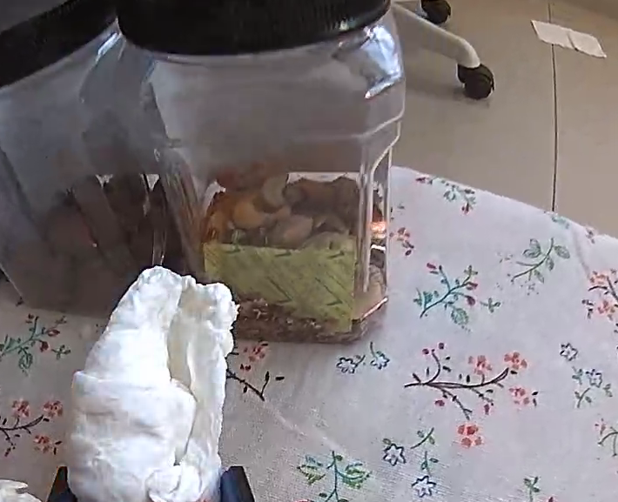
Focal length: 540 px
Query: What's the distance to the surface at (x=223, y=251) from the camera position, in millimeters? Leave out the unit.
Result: 224
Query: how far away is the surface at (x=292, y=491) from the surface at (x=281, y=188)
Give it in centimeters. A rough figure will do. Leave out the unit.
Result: 12
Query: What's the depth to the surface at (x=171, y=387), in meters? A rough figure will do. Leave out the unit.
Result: 0.10
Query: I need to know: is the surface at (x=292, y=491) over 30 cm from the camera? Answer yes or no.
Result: No
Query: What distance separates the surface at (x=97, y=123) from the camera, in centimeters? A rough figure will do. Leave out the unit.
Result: 19
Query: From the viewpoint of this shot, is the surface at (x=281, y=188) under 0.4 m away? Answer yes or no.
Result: Yes
